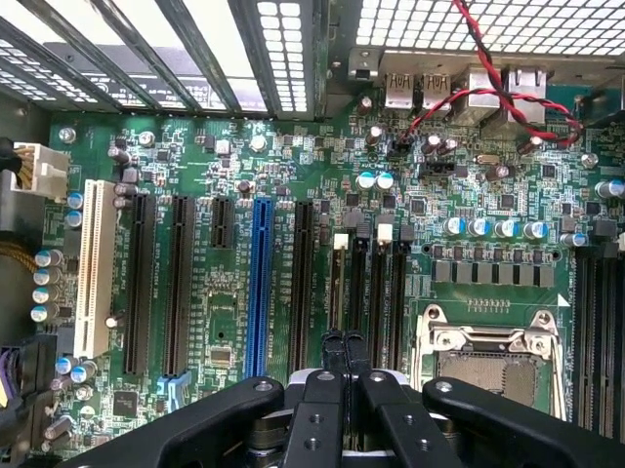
Given 500 millimetres, is the spot at pixel (198, 373) nearer the camera than that? Return a boolean.
=> true
Given 450 millimetres, is the spot at pixel (83, 236) nearer the camera than that? Return a boolean.
=> true
Given 100 millimetres, is the spot at pixel (36, 386) nearer the camera than that? Return a boolean.
=> false
